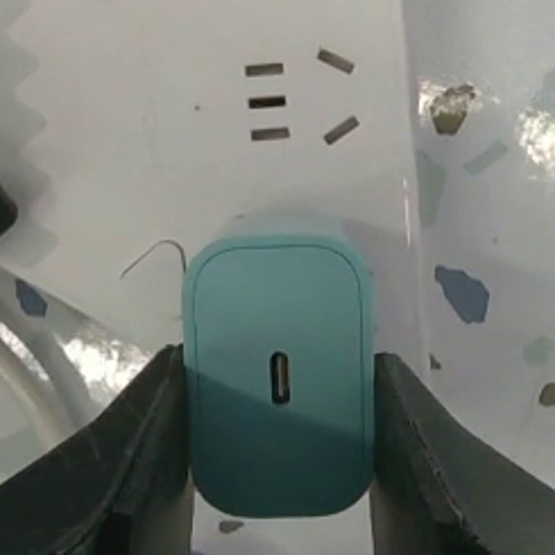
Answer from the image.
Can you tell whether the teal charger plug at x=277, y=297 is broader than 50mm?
No.
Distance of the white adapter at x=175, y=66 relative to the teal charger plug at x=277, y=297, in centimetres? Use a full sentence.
The teal charger plug at x=277, y=297 and the white adapter at x=175, y=66 are 6.7cm apart.
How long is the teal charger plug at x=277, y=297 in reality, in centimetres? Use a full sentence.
The physical length of the teal charger plug at x=277, y=297 comes to roughly 4.3cm.
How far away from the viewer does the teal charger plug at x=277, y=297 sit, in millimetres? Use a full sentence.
The estimated depth of the teal charger plug at x=277, y=297 from the camera is 128mm.
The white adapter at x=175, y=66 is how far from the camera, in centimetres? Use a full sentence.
The white adapter at x=175, y=66 appears at a camera distance of 17.4cm.
